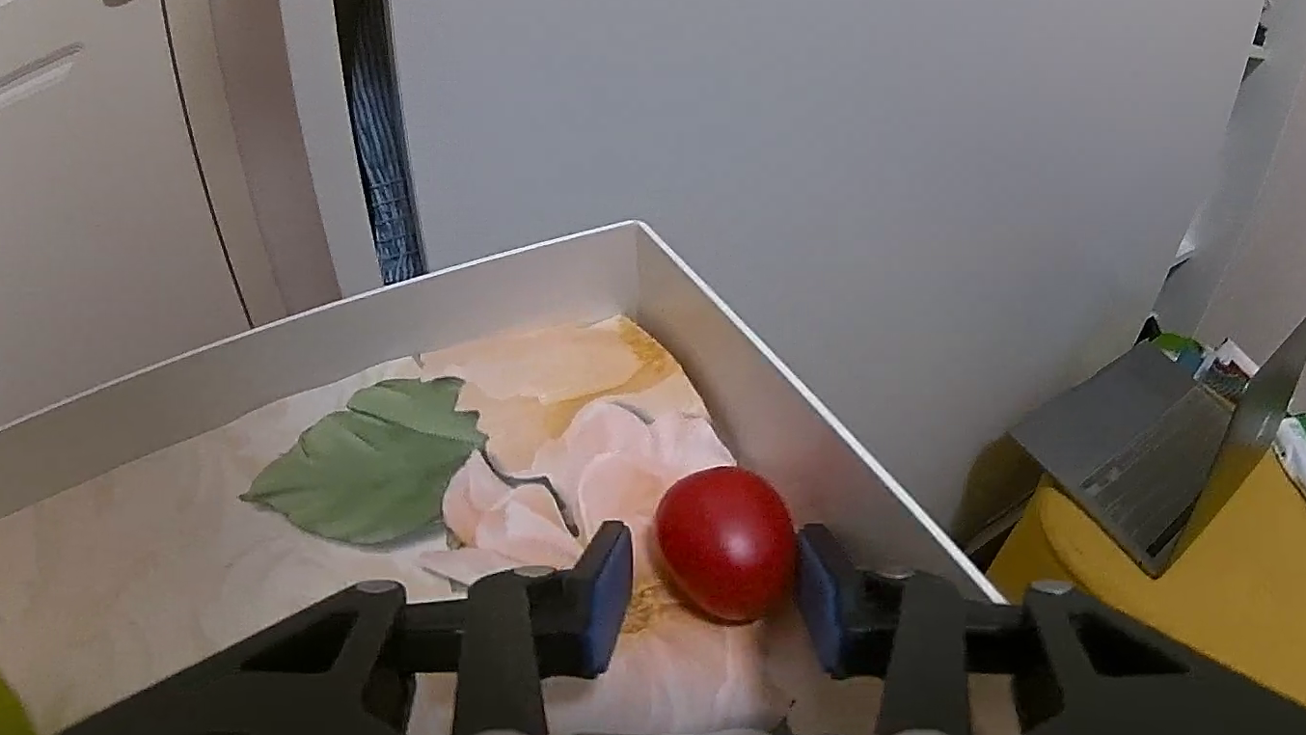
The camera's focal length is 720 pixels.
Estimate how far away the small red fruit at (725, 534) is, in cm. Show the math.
Physical span ~ 3.5 cm
Edges: (715, 468), (739, 625)
Span in pixels = sqrt((739 - 715)**2 + (625 - 468)**2) = 159 px
Depth = focal length * physical span / span in pixels = 720 * 3.5 / 159 = 15.8 cm
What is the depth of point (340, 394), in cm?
18.4
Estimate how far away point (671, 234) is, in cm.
32.3
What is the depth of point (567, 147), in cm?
26.7
